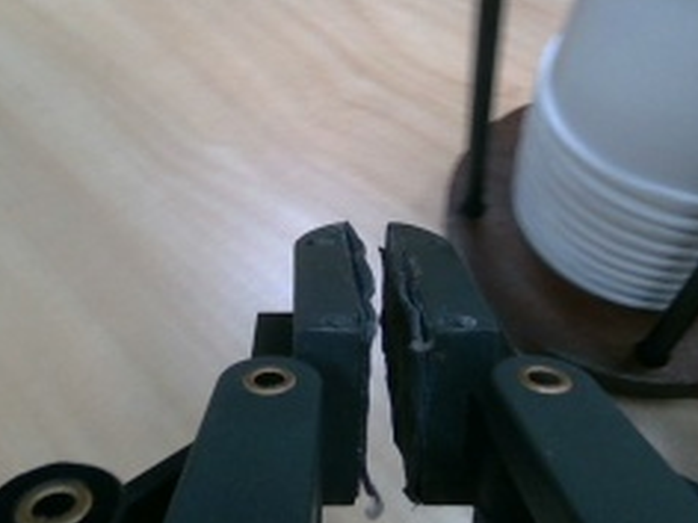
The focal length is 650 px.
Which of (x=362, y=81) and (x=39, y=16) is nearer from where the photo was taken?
(x=362, y=81)

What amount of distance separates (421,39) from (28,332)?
0.613 feet

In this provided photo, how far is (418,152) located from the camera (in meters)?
0.232

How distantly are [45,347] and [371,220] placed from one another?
11.2 centimetres

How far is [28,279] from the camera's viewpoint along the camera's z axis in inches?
8.34

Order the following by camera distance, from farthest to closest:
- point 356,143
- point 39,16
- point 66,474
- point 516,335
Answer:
point 39,16 → point 356,143 → point 516,335 → point 66,474

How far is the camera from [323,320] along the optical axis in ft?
0.256

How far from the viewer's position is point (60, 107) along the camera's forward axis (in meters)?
0.257

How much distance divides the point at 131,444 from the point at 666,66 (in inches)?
6.34

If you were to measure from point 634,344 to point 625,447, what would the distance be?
4.84 inches

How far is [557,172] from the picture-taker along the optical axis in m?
0.165

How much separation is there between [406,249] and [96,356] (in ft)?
0.443

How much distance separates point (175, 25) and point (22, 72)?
2.77 inches

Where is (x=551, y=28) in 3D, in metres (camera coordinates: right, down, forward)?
(0.082, -0.096, 0.264)

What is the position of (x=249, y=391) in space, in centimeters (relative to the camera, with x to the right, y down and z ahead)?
(-1.1, 1.4, 6.9)

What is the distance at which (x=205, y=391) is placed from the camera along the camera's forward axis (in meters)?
0.187

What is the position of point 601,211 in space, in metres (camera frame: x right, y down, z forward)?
(0.061, -0.012, 0.159)

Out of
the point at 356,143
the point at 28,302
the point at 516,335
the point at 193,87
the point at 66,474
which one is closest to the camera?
the point at 66,474

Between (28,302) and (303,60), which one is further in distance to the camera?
(303,60)

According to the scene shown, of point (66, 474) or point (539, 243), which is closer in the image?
point (66, 474)

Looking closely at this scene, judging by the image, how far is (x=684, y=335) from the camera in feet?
0.572

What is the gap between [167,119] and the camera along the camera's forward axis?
0.818 feet

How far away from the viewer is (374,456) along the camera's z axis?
17.5 centimetres
